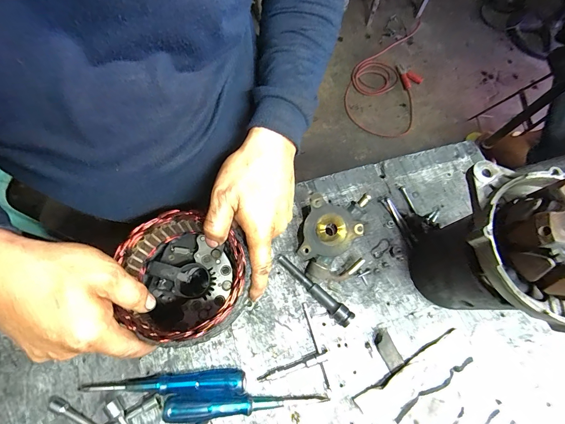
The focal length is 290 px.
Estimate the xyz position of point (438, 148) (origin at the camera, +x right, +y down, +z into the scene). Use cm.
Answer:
(26.6, -10.8, 49.5)

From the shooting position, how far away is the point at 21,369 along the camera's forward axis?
1.211 ft

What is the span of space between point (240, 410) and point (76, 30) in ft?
1.303

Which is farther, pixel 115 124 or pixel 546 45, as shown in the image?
pixel 546 45

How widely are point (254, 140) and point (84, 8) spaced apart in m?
0.152

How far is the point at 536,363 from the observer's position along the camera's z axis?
1.297 ft

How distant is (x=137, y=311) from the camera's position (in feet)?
0.891

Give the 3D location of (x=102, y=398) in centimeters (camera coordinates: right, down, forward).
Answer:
(-22.5, 23.3, 36.3)

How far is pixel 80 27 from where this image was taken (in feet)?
0.618

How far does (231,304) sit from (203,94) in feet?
0.642

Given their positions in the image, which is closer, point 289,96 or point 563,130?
point 289,96

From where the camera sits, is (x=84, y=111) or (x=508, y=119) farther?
(x=508, y=119)

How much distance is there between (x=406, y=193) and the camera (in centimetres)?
46.2

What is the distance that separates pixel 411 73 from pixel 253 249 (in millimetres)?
1720

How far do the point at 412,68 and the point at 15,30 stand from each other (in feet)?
6.018

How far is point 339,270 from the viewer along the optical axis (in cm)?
42.7

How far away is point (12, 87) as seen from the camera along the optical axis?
194 millimetres

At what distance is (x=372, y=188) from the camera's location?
1.536 feet

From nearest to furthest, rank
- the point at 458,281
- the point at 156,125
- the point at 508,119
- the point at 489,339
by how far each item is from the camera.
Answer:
1. the point at 156,125
2. the point at 458,281
3. the point at 489,339
4. the point at 508,119

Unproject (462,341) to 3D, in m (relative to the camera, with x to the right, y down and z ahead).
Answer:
(0.246, 0.177, 0.398)

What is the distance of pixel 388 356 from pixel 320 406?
0.360ft

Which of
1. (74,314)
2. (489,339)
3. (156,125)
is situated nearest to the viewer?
(74,314)

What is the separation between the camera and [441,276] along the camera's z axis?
0.356 metres
